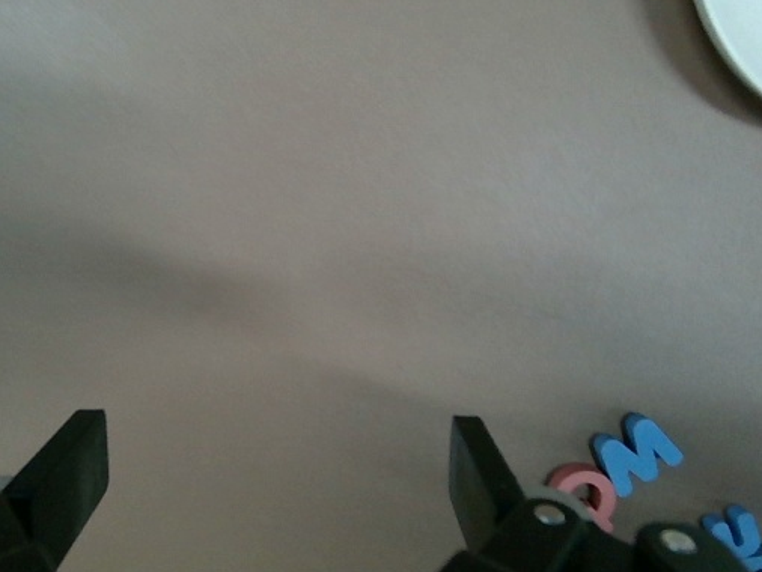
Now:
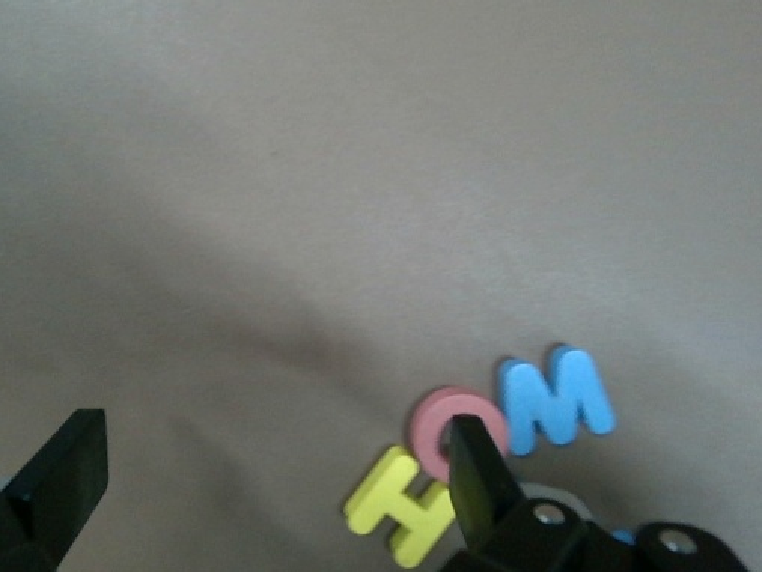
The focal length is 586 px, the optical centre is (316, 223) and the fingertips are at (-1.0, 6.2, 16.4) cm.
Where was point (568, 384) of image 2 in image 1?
[643, 442]
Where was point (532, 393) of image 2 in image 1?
[621, 454]
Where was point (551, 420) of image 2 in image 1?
[640, 469]
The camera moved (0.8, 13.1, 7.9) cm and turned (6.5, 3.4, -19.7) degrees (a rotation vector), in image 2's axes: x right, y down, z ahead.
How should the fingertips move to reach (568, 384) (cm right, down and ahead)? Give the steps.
In image 1: (643, 442)
Lens distortion: small
With the camera's turn undone = (643, 442) rotated by (-6.5, -3.4, 19.7) degrees = (511, 610)
Disparity in y = 610 - 384 = 226 px
Pixels from centre = 610 - 223 = 387 px
Depth = (focal length * move down - pixels from centre * move ahead) / disparity = (586 * 13.1 - 387 * 7.9) / 226 = (7676.6 - 3057.3) / 226 = 4619.3 / 226 = 20.4 cm
Right of the camera ≈ 8.9 cm
Down from the camera ≈ 5.7 cm
Offset = (right, down, depth) - fingertips = (8.9, 5.7, 20.4) - (-1.0, 6.2, 16.4) = (9.9, -0.5, 4.0) cm
Between the fingers? no
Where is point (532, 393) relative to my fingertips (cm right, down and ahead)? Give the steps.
In image 1: (621, 454)
Lens distortion: small
With the camera's turn undone = (621, 454) rotated by (-6.5, -3.4, 19.7) degrees = (487, 616)
Disparity in y = 616 - 393 = 223 px
Pixels from centre = 616 - 223 = 393 px
Depth = (focal length * move down - pixels from centre * move ahead) / disparity = (586 * 13.1 - 393 * 7.9) / 223 = (7676.6 - 3104.7) / 223 = 4571.9 / 223 = 20.5 cm
Right of the camera = (x - centre x) * depth / focal length = (532 - 316) * 20.5 / 586 = 7.6 cm
Down from the camera = (y - centre y) * depth / focal length = (393 - 223) * 20.5 / 586 = 5.9 cm
Offset = (right, down, depth) - fingertips = (7.6, 5.9, 20.5) - (-1.0, 6.2, 16.4) = (8.6, -0.3, 4.1) cm
Between the fingers? no
